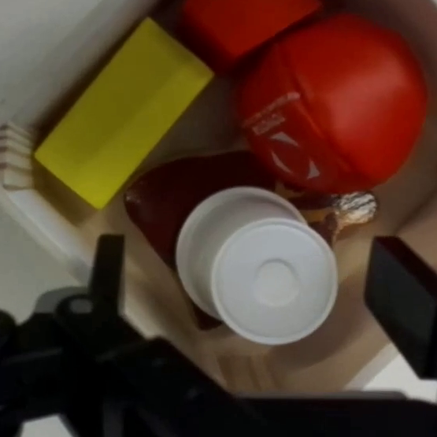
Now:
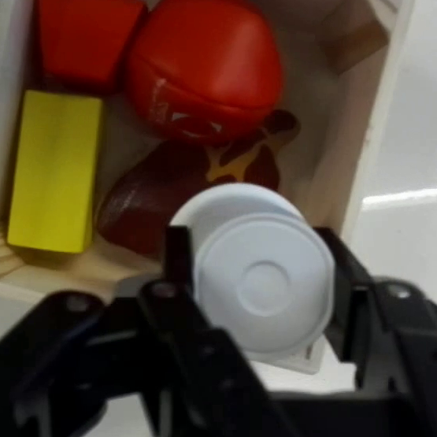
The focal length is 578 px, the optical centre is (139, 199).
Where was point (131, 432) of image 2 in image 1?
out of view
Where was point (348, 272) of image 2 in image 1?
on the gripper
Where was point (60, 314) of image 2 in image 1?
on the gripper
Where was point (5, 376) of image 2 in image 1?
on the gripper
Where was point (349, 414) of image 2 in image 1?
on the gripper
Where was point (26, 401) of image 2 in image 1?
on the gripper
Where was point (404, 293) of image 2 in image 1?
on the gripper
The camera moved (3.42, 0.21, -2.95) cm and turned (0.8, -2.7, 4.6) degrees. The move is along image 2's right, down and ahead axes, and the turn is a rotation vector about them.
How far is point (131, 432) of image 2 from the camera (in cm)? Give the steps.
Same point in image 1: out of view, so can't triangulate
Depth ~ 25.7 cm
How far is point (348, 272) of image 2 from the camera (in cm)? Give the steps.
Same point in image 1: it moves with the camera, so can't triangulate
Depth ~ 13.8 cm
